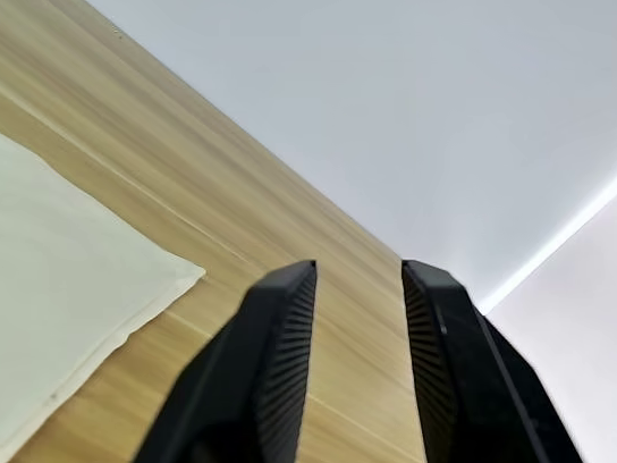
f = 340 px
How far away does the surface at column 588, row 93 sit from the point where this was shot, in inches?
I'd say 22.9 in.
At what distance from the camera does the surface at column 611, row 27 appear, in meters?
Somewhere near 0.530 m.
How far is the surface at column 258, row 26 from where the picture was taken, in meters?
The surface at column 258, row 26 sits about 0.536 m away.
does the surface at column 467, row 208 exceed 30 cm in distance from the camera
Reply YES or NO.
YES.
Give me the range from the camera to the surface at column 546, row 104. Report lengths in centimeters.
Approximately 58.8 cm.
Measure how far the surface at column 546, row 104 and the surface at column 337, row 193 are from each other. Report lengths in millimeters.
I'd say 395 mm.
